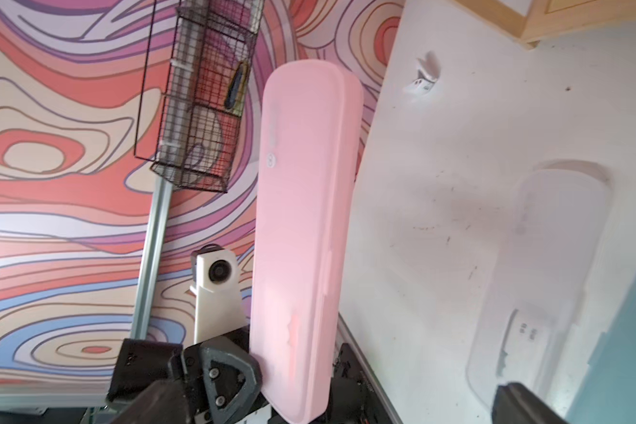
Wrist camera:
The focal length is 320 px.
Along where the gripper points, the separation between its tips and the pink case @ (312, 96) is 0.130 m.
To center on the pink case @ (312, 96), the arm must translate left.
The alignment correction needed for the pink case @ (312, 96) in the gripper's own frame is 0.019 m left and 0.063 m up.
